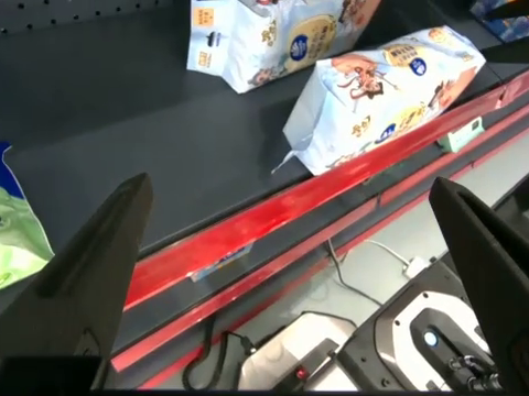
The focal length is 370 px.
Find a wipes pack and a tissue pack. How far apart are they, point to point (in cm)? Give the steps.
Wipes pack: pixel (260, 39), depth ≈ 36.4 cm
Tissue pack: pixel (380, 89), depth ≈ 33.7 cm
Offset across the image ≈ 12.7 cm
Depth offset = 36.4 − 33.7 = 2.7 cm
Straight-line distance = √(offset across the image² + depth offset²) = √(12.7² + 2.7²) = 13.0 cm
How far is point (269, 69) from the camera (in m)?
0.411
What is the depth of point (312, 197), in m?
0.407
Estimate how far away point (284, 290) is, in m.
1.218
